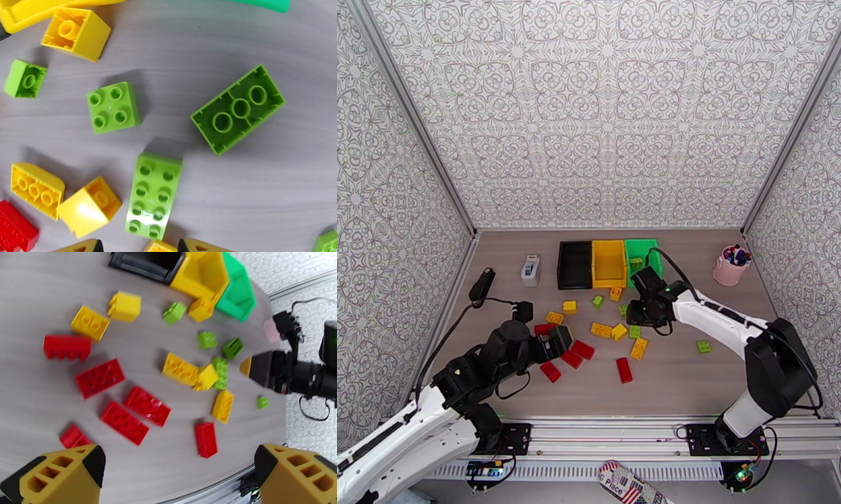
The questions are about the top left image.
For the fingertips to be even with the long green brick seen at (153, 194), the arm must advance 1.8in.
